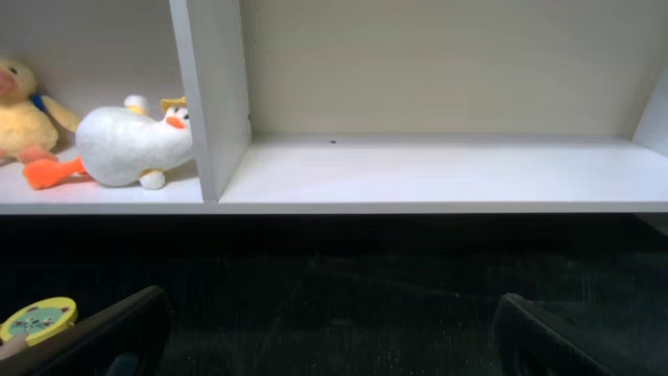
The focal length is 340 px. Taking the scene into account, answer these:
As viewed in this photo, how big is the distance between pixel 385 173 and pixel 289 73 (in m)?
0.194

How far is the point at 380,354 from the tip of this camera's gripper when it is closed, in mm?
205

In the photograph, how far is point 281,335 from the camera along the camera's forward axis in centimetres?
29.0

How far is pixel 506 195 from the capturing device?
0.329 meters

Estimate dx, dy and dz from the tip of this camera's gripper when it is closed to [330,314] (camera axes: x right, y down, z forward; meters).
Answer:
(-0.002, 0.082, 0.212)

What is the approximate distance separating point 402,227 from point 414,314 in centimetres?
14.7

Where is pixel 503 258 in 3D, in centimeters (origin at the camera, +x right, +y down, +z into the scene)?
(19.4, 7.6, 38.5)

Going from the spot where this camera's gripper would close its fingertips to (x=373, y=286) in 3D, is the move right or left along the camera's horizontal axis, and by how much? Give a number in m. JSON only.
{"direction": "right", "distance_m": 0.041}

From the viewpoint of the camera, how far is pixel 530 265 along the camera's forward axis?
1.226ft

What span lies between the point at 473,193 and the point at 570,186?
110 mm

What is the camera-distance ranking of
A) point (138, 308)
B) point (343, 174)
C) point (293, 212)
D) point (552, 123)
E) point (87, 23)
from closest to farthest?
point (138, 308), point (293, 212), point (343, 174), point (87, 23), point (552, 123)

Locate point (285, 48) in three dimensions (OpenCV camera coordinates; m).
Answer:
(-0.060, -0.182, 0.435)

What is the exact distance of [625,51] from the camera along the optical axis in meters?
0.443

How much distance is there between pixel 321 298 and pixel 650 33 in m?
0.525

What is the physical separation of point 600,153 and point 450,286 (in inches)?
11.19

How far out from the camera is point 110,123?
0.312m

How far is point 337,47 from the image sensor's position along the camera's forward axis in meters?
0.436

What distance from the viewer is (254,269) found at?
36.6 cm

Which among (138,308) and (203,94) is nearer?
(138,308)

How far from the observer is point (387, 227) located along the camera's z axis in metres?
0.443

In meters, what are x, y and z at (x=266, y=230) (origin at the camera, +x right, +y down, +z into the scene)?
(-0.083, 0.050, 0.435)

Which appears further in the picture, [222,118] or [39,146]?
[39,146]

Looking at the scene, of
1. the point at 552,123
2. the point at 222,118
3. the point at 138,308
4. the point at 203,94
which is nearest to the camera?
the point at 138,308

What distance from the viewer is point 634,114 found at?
47.8 cm

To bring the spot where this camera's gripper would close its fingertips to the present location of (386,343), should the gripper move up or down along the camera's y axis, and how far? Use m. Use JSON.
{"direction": "down", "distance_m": 0.096}

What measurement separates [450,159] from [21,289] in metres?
0.477

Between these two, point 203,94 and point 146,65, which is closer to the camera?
point 203,94
